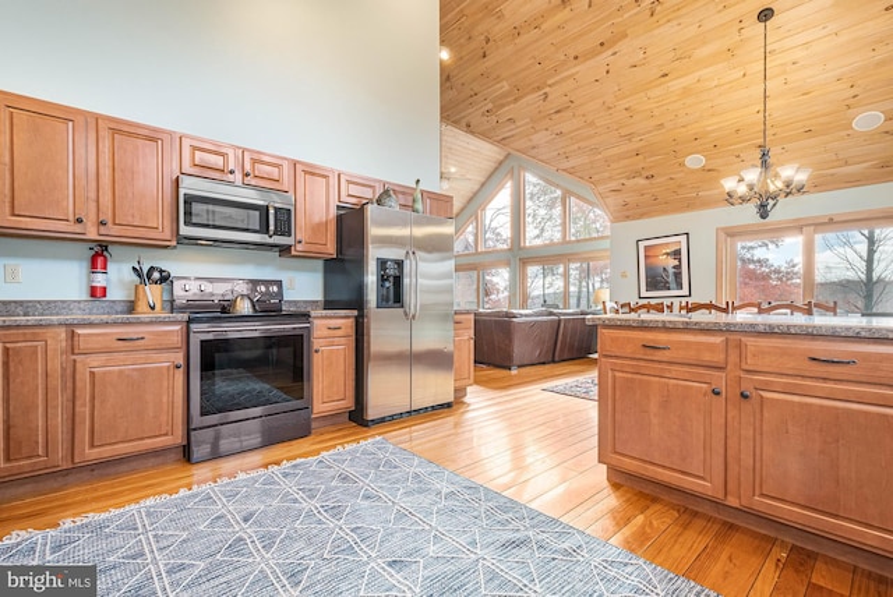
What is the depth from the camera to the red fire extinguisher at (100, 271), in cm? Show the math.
Edge pixels: (100, 244), (97, 299)
Actual span across the line of sight ≈ 34.7 cm
Span in the image = sqrt((100 - 97)^2 + (299 - 244)^2) = 55 px
Focal length ≈ 400 px
Depth = focal length * actual span / span in the image = 400 * 34.7 / 55 = 252.4 cm
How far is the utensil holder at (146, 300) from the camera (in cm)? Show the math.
Edge pixels: (133, 299), (163, 299)
Actual span across the line of sight ≈ 19.6 cm
Span in the image = 163 - 133 = 30 px
Depth = focal length * actual span / span in the image = 400 * 19.6 / 30 = 261.3 cm
